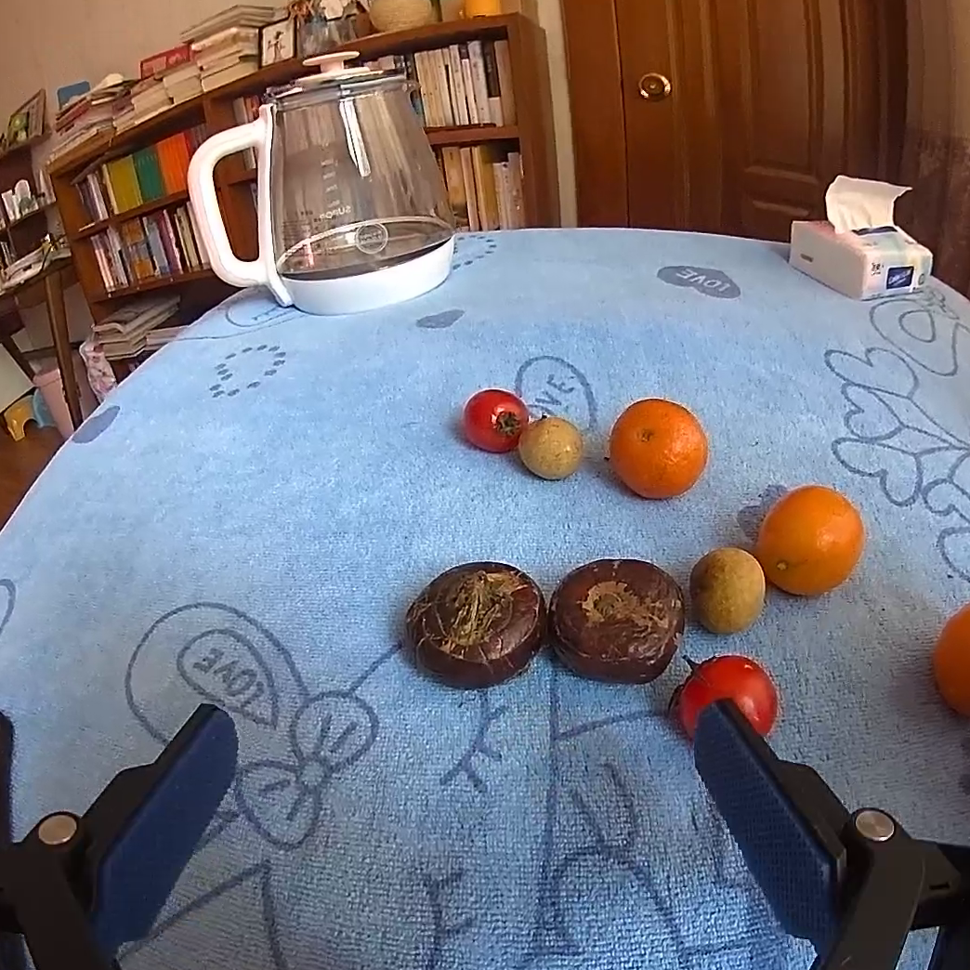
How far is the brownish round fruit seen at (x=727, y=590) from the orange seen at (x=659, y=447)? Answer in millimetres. 67
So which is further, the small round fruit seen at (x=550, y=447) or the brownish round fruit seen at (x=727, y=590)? small round fruit
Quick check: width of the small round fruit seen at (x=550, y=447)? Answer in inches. 1
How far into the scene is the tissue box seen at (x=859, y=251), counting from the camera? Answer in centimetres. 34
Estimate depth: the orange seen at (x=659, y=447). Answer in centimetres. 20
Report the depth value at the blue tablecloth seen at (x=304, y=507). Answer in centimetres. 24
